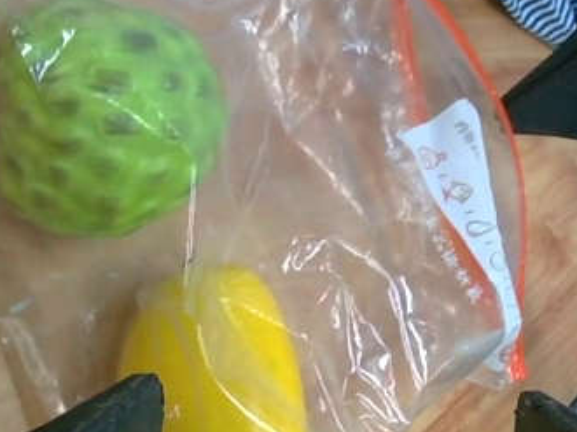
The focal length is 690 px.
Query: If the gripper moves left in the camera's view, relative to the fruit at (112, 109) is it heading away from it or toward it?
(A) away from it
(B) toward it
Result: B
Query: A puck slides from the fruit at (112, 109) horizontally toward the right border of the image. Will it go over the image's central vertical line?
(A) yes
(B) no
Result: A
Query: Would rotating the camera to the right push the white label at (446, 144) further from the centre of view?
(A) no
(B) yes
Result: A
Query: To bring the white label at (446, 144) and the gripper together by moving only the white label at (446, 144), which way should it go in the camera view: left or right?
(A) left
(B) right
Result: A
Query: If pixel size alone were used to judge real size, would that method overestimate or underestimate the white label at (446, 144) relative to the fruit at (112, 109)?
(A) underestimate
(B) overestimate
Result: A
